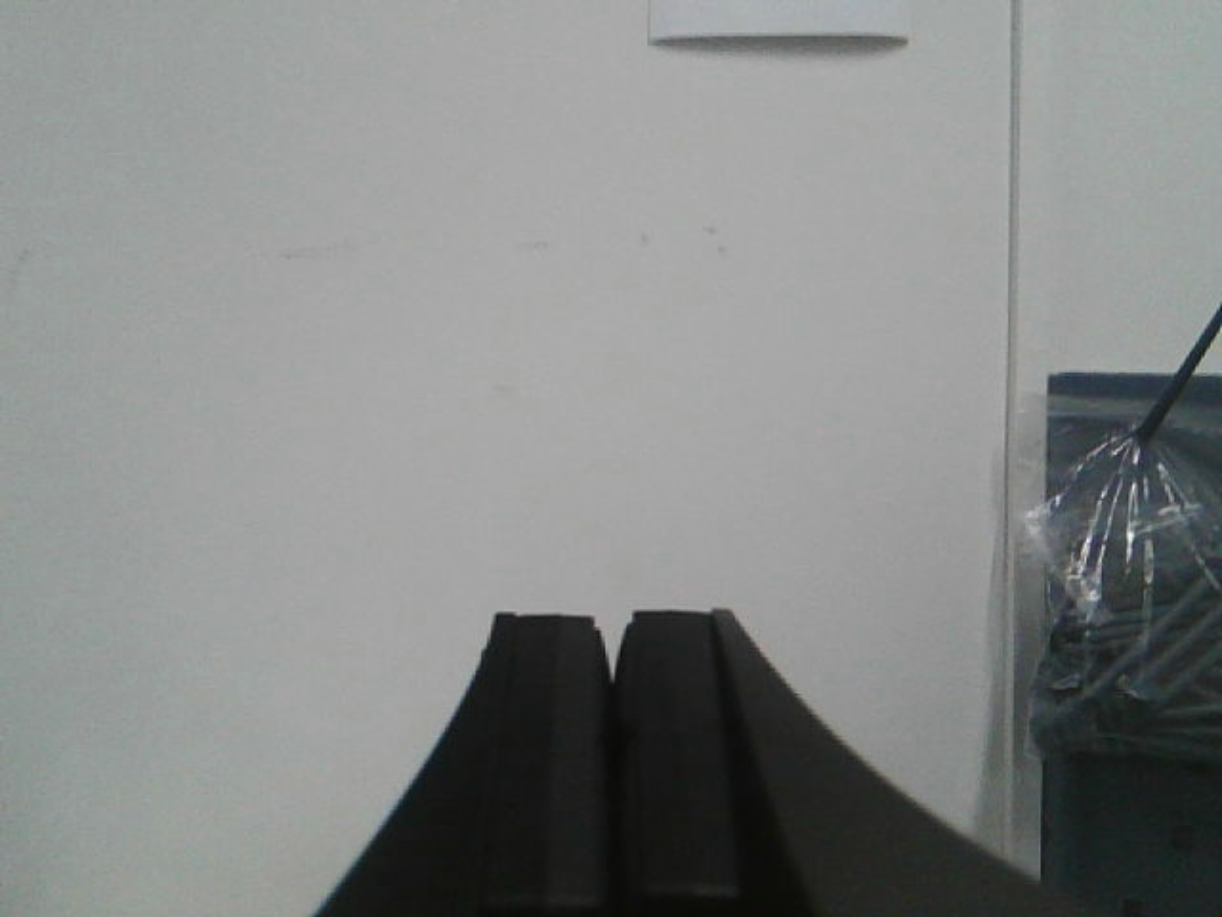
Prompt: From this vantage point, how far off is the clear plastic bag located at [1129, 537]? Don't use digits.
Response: Six hundred seventy-seven millimetres

